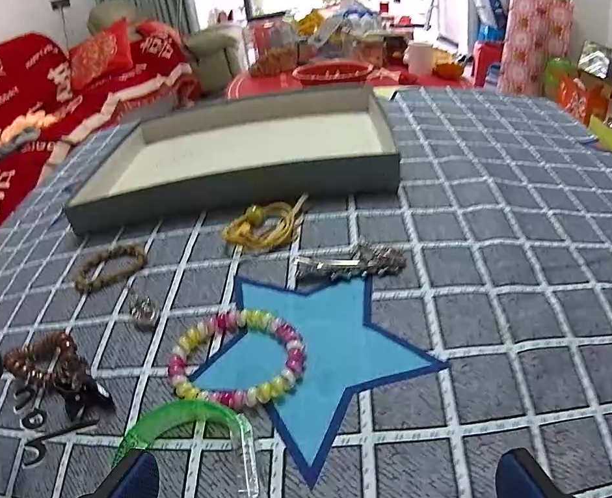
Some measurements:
Which is closer: point (49, 483), point (80, 51)?
A) point (80, 51)
B) point (49, 483)
B) point (49, 483)
How far is point (98, 318) from me, looking through this camera?
A) 16.5 centimeters
B) 24.0 centimeters
B) 24.0 centimeters
Taking depth into account, what's the distance between point (110, 71) and point (519, 112)?
A) 146.0 centimeters
B) 102.0 centimeters
C) 209.0 centimeters
C) 209.0 centimeters
